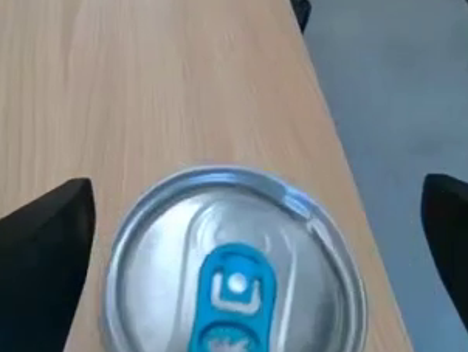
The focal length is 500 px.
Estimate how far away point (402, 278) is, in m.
1.228
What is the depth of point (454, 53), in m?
1.677
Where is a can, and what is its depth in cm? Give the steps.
Pixel: (233, 315)
Edges: (104, 285), (363, 285)
Span in the image = 363 - 104 = 259 px
True span ≈ 11.7 cm
Depth = focal length * true span / span in the image = 500 * 11.7 / 259 = 22.6 cm
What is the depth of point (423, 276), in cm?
123.8
